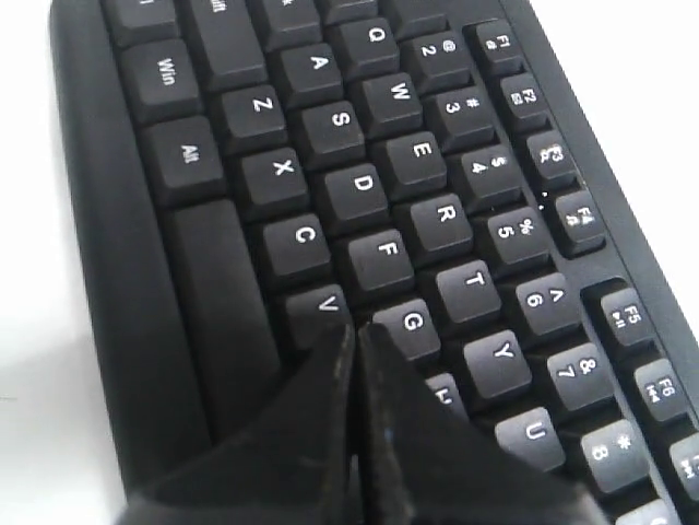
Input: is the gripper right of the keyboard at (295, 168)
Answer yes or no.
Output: Yes.
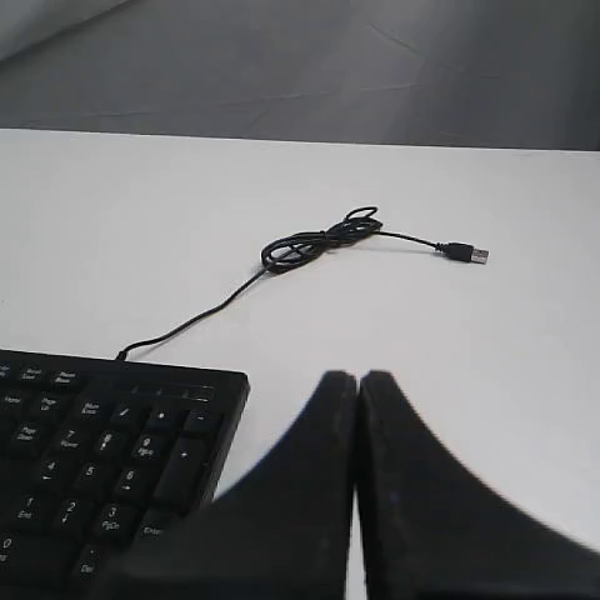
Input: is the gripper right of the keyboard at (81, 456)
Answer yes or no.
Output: Yes.
